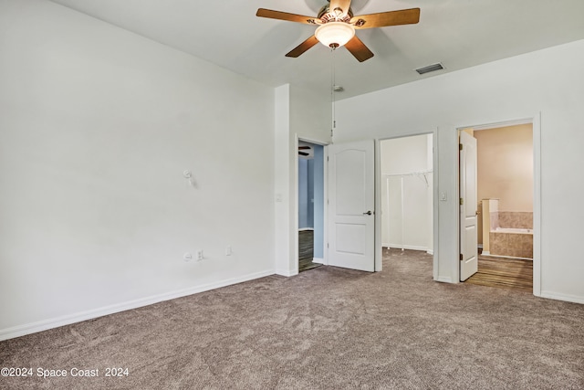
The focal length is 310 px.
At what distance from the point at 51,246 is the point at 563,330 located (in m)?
4.52

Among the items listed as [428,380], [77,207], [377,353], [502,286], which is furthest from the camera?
[502,286]

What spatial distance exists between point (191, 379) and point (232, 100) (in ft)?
11.1

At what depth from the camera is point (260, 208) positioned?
4.59 m

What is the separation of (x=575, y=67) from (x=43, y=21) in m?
5.41

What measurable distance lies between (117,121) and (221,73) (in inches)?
60.8

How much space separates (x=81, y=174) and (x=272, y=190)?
8.33ft

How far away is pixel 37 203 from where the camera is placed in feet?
8.67

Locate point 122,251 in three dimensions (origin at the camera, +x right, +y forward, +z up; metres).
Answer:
(-1.73, 3.13, -0.58)

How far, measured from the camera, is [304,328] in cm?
268

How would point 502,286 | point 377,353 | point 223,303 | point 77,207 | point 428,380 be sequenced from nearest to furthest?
point 428,380 → point 377,353 → point 77,207 → point 223,303 → point 502,286

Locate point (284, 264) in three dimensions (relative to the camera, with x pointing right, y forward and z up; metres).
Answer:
(-0.12, 4.64, -1.05)

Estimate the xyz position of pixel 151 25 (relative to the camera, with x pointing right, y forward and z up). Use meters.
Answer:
(-1.42, 3.10, 1.72)

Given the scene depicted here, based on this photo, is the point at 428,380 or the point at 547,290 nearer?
the point at 428,380

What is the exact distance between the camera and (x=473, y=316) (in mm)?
2955

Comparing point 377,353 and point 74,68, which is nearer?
point 377,353

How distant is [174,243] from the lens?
3551mm

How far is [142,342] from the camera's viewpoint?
8.00ft

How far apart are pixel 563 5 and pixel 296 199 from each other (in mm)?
3551

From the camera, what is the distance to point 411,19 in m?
2.35

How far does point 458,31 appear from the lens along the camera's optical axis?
10.4 feet

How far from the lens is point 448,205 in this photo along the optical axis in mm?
4180

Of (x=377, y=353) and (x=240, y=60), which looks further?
(x=240, y=60)
